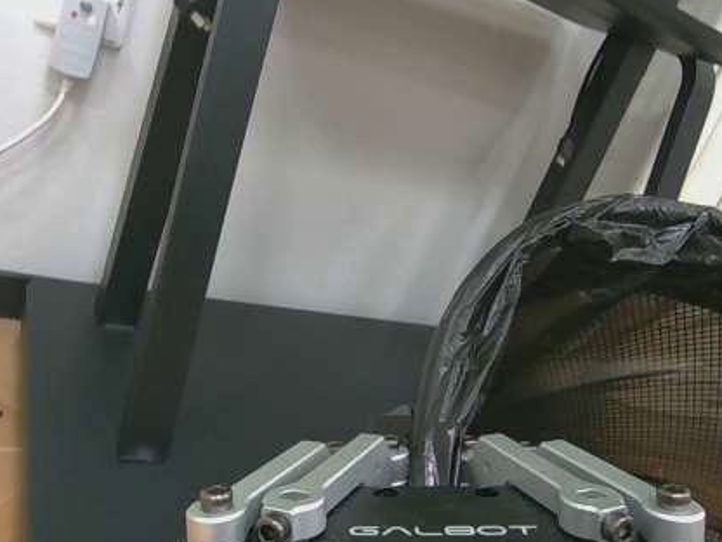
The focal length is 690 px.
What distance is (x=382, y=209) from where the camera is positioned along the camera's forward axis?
94.7 centimetres

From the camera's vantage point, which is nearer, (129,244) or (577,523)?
(577,523)

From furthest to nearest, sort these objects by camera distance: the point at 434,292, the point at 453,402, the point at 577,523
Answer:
the point at 434,292 → the point at 453,402 → the point at 577,523

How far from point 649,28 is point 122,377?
2.024 ft

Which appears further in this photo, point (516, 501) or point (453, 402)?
point (453, 402)

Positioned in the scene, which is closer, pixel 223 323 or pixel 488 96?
pixel 223 323

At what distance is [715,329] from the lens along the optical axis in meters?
0.276

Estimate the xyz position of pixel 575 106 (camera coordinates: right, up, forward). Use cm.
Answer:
(27.6, 21.1, 86.6)

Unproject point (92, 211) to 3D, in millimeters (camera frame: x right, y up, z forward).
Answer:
(-314, 71, 814)

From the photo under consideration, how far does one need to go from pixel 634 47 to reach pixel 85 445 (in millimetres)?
748

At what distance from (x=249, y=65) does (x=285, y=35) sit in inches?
11.68

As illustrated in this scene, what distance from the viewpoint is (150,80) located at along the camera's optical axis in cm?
76.6

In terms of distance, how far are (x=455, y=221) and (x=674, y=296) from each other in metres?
0.734

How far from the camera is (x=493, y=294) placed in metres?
0.220

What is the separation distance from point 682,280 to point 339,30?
63.3cm

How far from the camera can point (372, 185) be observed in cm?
92.3

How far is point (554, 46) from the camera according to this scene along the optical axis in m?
0.920

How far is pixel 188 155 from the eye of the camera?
1.715 ft

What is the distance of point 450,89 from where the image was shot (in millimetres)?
896

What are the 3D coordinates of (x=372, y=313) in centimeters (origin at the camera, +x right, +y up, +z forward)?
(1.8, -6.3, 102.4)

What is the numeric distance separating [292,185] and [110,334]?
29.4 cm

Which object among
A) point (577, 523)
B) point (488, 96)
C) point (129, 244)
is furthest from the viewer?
point (488, 96)

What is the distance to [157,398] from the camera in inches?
22.39
